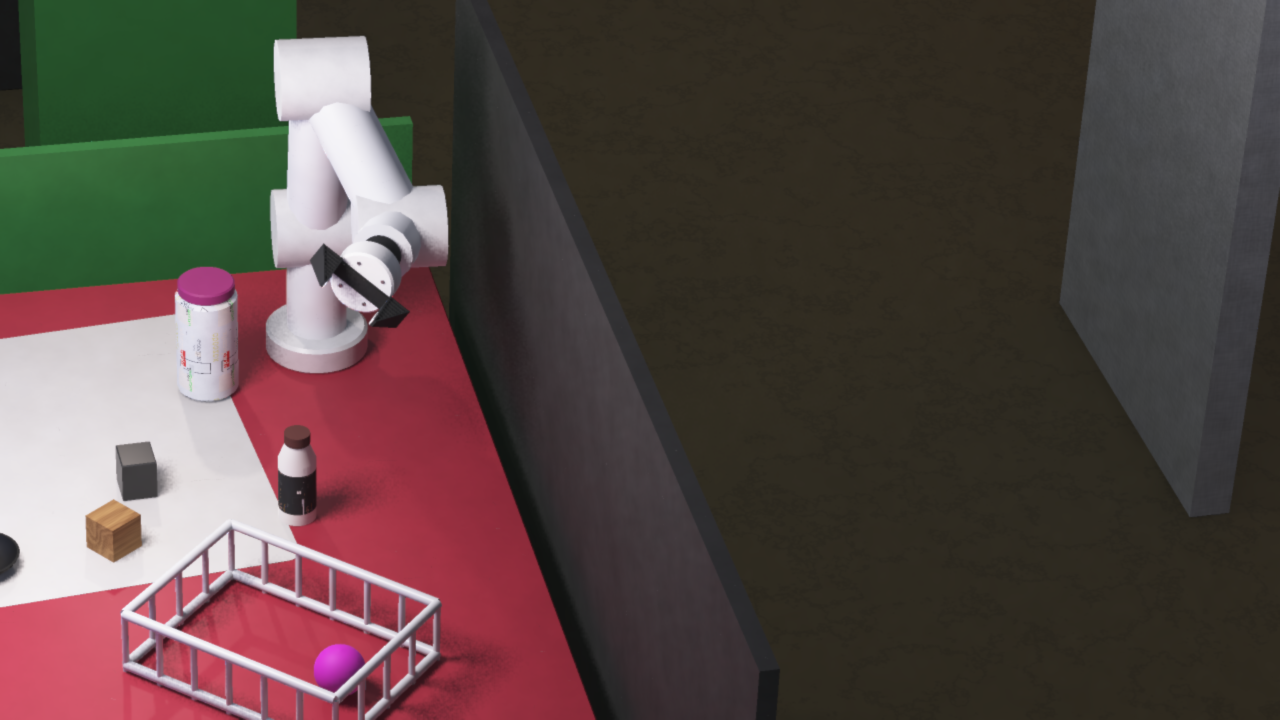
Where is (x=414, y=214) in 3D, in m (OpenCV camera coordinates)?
(-0.260, -0.168, 4.535)

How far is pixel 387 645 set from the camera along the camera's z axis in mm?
4200

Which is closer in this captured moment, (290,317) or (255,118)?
(290,317)

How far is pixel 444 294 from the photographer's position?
21.309ft

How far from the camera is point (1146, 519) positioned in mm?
6045

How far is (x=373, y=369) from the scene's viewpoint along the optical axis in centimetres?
479.3

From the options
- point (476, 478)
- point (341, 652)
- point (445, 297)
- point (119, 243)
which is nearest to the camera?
point (341, 652)

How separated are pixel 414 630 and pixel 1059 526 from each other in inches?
78.52

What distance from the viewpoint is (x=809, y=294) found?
21.476 ft

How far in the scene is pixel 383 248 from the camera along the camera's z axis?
4.45 metres

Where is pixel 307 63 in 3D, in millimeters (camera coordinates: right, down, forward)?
(-381, -340, 4505)

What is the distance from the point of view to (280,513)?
4.51m

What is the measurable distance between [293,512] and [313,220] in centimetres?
38.1

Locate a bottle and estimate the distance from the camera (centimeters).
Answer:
[297,478], 447.6 centimeters

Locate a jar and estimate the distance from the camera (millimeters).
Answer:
(206,334), 4657 millimeters

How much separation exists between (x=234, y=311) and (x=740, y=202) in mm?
2228

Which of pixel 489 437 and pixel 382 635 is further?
pixel 489 437

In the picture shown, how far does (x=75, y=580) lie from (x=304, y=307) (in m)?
0.52

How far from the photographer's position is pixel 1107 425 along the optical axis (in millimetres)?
6257
